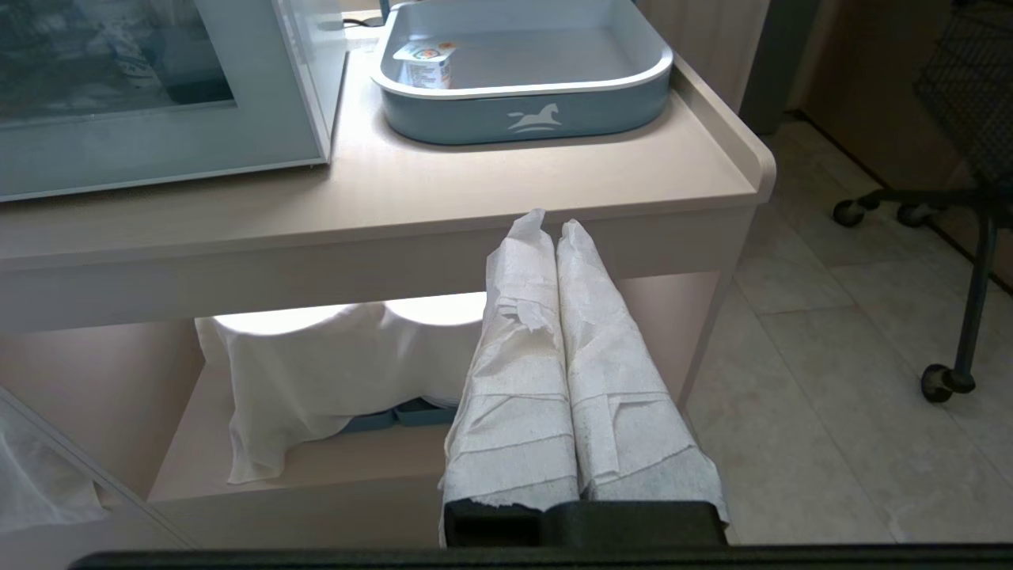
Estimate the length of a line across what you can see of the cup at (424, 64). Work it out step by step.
Real size: about 5.6 cm
Opposite edges: (400, 63), (450, 66)
Apparent size = sqrt((450 - 400)^2 + (66 - 63)^2) = 50 px
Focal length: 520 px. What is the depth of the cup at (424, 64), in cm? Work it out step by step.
Distance from the camera = focal length * real size / apparent size = 520 * 5.6 / 50 = 58.2 cm
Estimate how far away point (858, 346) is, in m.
1.453
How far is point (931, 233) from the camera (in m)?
1.762
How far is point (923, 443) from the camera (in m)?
1.260
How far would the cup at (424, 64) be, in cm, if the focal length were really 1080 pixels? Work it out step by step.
Distance from the camera = focal length * real size / apparent size = 1080 * 5.6 / 50 = 121.0 cm
